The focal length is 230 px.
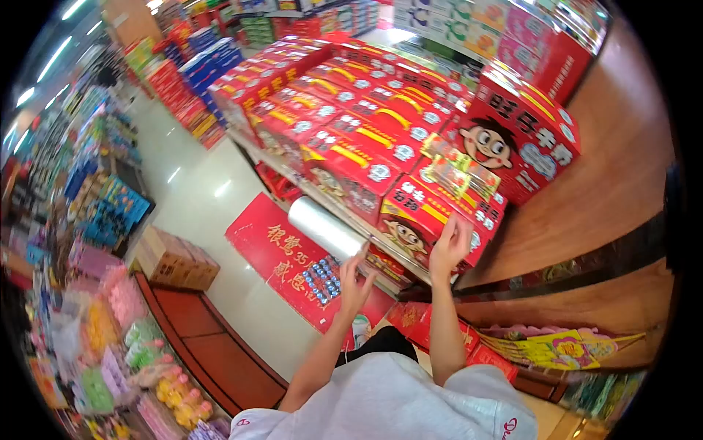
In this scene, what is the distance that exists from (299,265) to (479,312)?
1213mm

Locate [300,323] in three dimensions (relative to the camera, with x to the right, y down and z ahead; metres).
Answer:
(-0.213, 0.597, 1.178)

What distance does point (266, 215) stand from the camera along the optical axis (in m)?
1.67

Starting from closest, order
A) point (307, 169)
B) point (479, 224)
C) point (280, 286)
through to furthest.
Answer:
point (479, 224), point (307, 169), point (280, 286)

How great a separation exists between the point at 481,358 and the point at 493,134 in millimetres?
776

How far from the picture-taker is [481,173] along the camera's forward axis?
0.48m

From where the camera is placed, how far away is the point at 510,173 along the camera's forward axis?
0.43 metres

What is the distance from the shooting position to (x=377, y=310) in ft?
4.45

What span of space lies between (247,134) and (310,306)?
1117 millimetres

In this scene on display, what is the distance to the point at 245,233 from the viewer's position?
1662 mm

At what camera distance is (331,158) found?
22.93 inches

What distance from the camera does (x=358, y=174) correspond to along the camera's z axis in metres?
0.55

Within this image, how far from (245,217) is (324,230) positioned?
3.861 ft

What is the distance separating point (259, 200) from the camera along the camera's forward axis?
1698mm

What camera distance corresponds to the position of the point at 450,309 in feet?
1.28

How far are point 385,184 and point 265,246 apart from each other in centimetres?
128.4

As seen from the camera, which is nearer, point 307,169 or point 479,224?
point 479,224

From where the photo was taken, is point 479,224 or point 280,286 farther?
point 280,286

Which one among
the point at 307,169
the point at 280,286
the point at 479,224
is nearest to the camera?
the point at 479,224

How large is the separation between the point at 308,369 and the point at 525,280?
0.56 meters

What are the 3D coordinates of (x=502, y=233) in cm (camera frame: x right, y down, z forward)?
(48.6, 4.5, 53.6)

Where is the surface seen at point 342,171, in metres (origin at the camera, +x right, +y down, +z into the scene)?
(0.011, -0.116, 0.563)
